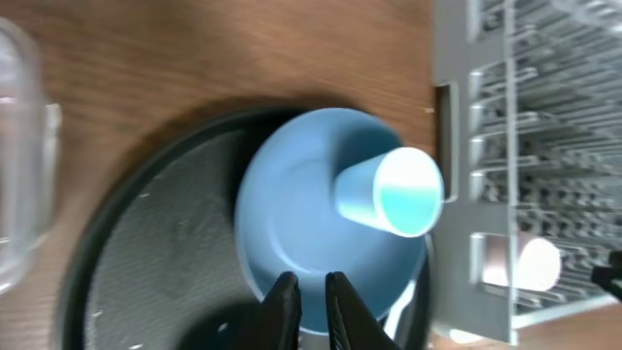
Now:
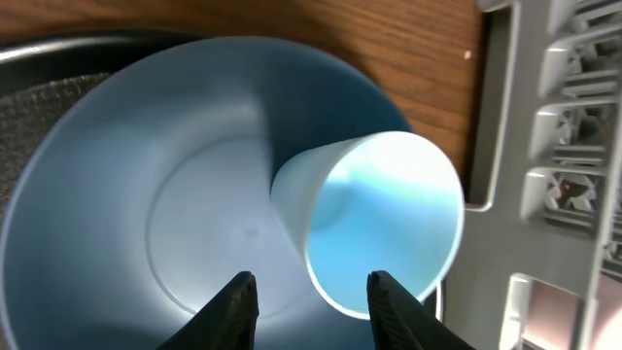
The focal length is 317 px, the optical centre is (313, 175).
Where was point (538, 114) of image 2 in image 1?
[472, 141]
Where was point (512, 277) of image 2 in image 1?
[471, 235]
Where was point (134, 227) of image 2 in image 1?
[266, 211]
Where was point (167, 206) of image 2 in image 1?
[281, 199]
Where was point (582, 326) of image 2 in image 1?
[509, 251]
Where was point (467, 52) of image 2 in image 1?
[429, 109]
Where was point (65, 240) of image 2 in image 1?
[249, 210]
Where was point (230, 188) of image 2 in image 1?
[311, 189]
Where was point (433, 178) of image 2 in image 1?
[425, 171]
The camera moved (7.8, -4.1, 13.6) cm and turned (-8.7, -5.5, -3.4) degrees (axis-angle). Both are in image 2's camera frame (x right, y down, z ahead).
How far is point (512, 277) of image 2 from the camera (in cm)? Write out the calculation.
Same point in image 1: (471, 235)
Lens distortion: small
With the camera's turn undone = (471, 235) rotated by (8.7, 5.5, 3.4) degrees = (505, 198)
Shift in y = 198 − 277 = -79 px
Pixels from centre = 198 − 175 = 23 px
Depth = (focal length × move down − pixels from centre × move ahead) ÷ shift = (317 × (-4.1) − 23 × 13.6) ÷ (-79) = (-1299.7 − 312.8) ÷ (-79) = -1612.5 ÷ (-79) = 20.4 cm
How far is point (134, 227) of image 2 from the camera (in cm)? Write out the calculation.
Same point in image 1: (266, 211)
Lens distortion: small
With the camera's turn undone = (266, 211) rotated by (8.7, 5.5, 3.4) degrees = (296, 161)
Shift in x = 296 − 134 = 162 px
Pixels from centre = 296 − 313 = -17 px
Depth = (focal length × move right − pixels from centre × move ahead) ÷ shift = (317 × 7.8 − (-17) × 13.6) ÷ 162 = (2472.6 − (-231.2)) ÷ 162 = 2703.8 ÷ 162 = 16.7 cm
